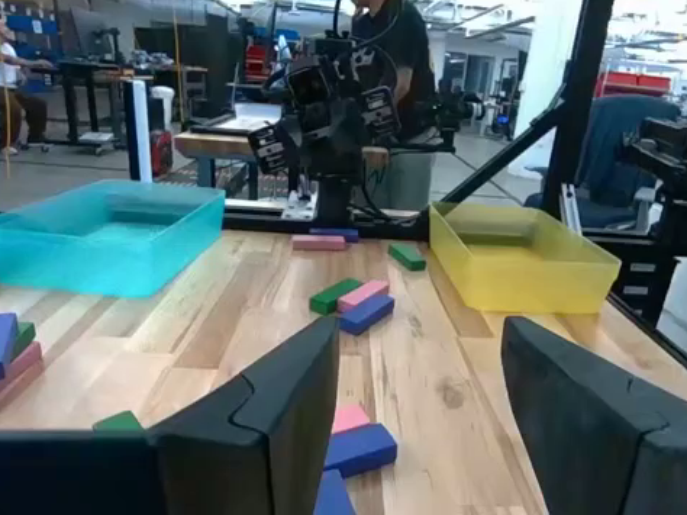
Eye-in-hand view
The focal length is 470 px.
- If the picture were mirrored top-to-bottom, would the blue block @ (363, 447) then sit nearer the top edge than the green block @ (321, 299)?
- Yes.
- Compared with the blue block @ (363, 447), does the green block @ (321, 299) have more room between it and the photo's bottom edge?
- Yes.
